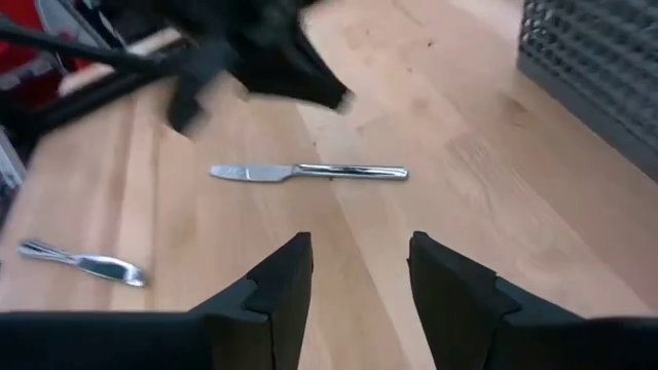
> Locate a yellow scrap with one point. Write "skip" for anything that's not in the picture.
skip
